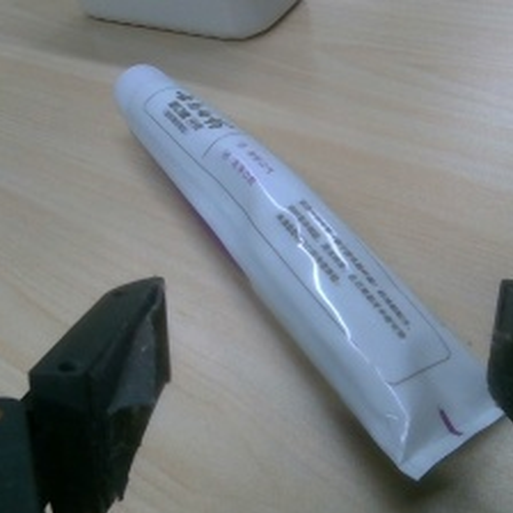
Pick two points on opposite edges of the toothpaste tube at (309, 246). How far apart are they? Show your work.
Real size ≈ 3.2 cm
Endpoints: (254, 290), (340, 222)
Size in pixels = sqrt((340 - 254)^2 + (290 - 222)^2) = 110 px
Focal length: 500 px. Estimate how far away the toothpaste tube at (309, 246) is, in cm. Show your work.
Distance from the camera = focal length * real size / size in pixels = 500 * 3.2 / 110 = 14.5 cm
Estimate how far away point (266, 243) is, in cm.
14.3
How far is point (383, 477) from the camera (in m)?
0.128
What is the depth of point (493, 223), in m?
0.170
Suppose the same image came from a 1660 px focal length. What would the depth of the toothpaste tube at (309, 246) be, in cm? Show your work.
Distance from the camera = focal length * real size / size in pixels = 1660 * 3.2 / 110 = 48.3 cm
